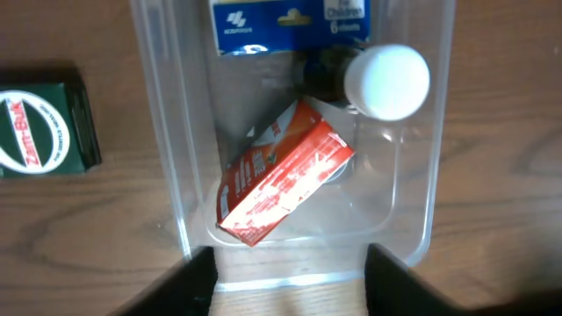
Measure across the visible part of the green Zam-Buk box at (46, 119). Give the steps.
Actual size ≈ 6.2 cm
Opposite edges: (45, 83), (50, 174)
Size in the image = √((50 - 45)² + (174 - 83)²) = 91 px
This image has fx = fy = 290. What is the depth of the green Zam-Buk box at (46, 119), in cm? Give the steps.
Distance = focal length × actual size / size in the image = 290 × 6.2 / 91 = 19.8 cm
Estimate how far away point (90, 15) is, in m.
0.193
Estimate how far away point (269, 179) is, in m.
0.156
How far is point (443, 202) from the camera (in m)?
0.261
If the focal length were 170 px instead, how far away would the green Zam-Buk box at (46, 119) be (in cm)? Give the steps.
Distance = focal length × actual size / size in the image = 170 × 6.2 / 91 = 11.6 cm
